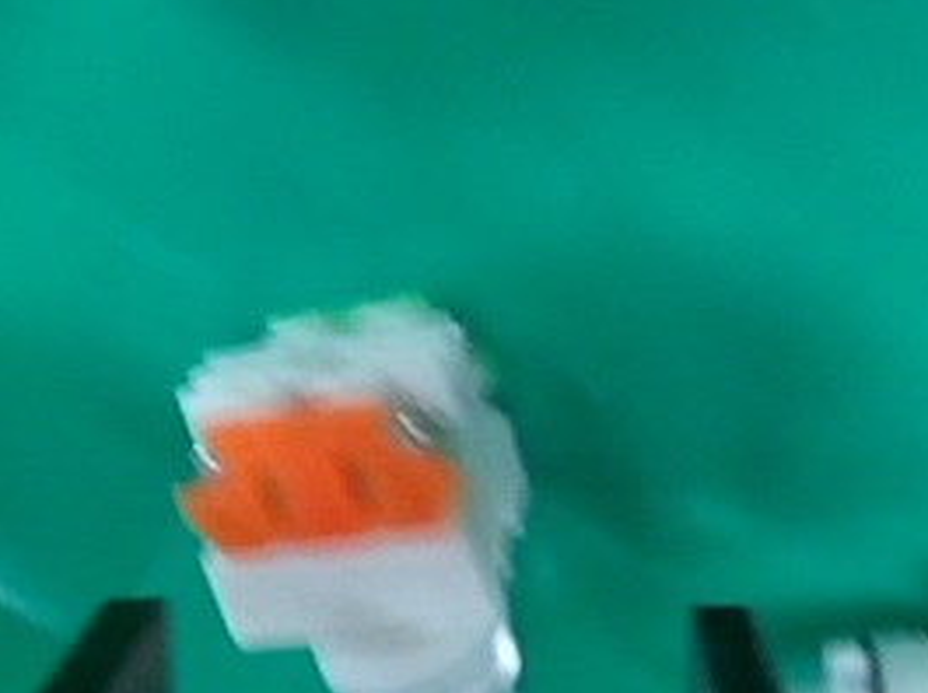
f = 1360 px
If an object sitting exactly at the photo's centre swapped places with the orange block at (316, 470), which way would the orange block at (316, 470) move, right or left? Answer: Right.
If you were moving the orange block at (316, 470) instead, would you move it left or right, as the camera sees it, to put it dead centre? Answer: Right.
